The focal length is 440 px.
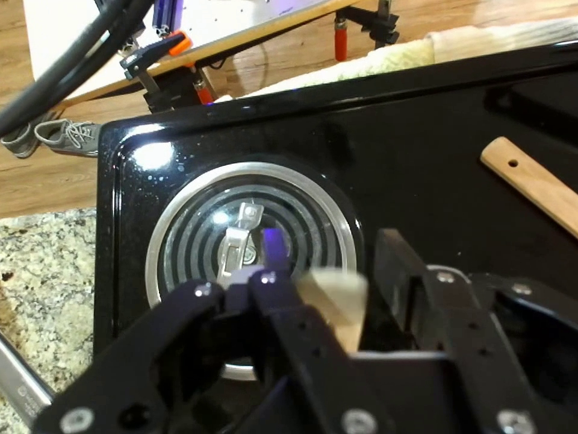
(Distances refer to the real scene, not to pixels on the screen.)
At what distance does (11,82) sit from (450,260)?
67.00 inches

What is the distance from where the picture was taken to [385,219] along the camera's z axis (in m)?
0.372

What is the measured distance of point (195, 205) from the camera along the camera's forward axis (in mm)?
380

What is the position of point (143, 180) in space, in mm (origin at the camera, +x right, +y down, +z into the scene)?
(-137, -34, 406)

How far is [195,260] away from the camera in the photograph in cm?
37.1

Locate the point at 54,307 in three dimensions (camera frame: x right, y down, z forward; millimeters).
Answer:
(-245, 94, 442)

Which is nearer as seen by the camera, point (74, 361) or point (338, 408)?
point (338, 408)

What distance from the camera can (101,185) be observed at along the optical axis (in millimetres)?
403

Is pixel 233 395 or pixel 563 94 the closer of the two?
pixel 233 395

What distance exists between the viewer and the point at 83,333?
0.431 metres

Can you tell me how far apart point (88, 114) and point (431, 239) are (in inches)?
55.07

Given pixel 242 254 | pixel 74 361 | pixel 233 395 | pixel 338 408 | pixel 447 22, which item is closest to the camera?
pixel 338 408

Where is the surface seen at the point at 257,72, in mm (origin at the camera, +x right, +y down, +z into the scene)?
(-101, -465, 1414)

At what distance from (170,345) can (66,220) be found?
16.95 inches

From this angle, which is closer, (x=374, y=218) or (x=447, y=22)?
(x=374, y=218)

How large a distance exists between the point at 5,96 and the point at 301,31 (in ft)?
3.511

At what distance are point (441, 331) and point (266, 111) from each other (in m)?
0.325

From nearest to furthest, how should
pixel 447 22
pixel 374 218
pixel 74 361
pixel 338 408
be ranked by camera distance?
1. pixel 338 408
2. pixel 374 218
3. pixel 74 361
4. pixel 447 22

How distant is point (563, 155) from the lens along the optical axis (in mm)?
367

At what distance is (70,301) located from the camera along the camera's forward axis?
442 mm

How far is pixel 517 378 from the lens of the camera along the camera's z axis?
8.4cm

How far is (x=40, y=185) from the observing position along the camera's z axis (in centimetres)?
141.7

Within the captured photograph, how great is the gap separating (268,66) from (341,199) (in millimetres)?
1140
